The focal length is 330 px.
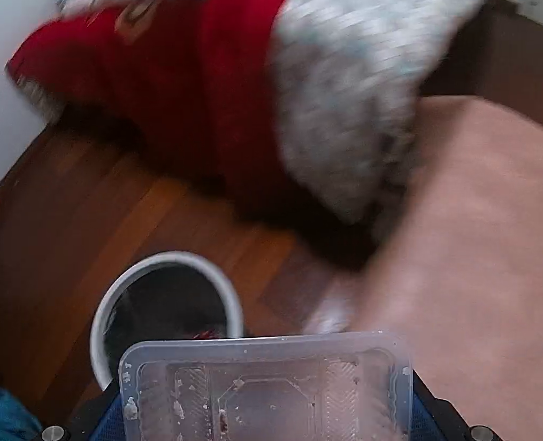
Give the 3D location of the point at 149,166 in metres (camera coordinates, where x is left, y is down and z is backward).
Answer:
(0.387, -0.183, -1.005)

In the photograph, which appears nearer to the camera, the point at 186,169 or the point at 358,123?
the point at 358,123

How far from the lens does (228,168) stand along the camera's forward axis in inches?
26.86

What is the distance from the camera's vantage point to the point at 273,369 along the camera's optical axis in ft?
0.302

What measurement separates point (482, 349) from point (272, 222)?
634mm

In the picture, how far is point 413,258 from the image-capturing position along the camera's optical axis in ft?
0.782

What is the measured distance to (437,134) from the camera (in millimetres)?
372

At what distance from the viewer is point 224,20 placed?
0.441 m

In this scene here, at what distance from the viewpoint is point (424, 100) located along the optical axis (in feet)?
1.305

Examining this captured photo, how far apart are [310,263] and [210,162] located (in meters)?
0.325

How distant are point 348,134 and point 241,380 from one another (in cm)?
40.4

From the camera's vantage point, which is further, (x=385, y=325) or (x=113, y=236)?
(x=113, y=236)

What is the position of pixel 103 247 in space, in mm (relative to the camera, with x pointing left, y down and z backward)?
(485, 63, -870)

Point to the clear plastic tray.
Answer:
(267, 423)

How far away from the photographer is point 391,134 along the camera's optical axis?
1.338 feet

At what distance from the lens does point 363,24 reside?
14.28 inches

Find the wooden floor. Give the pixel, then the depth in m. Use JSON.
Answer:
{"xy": [98, 212], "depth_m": 0.950}

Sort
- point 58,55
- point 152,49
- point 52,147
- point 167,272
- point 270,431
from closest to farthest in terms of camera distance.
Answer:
point 270,431, point 167,272, point 152,49, point 58,55, point 52,147

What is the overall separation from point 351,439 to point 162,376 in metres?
0.062
